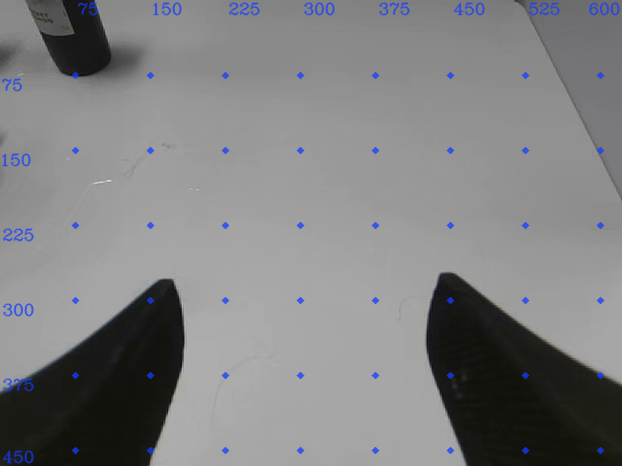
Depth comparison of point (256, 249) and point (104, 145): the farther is point (104, 145).
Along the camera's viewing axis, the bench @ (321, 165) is 17.0 inches out.
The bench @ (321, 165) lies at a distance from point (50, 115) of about 10.5 inches.
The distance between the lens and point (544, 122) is 18.5 inches.
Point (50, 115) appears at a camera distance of 18.2 inches.
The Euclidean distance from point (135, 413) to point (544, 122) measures 18.8 inches.
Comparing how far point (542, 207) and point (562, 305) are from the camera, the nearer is point (562, 305).
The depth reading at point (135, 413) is 3.6 inches.
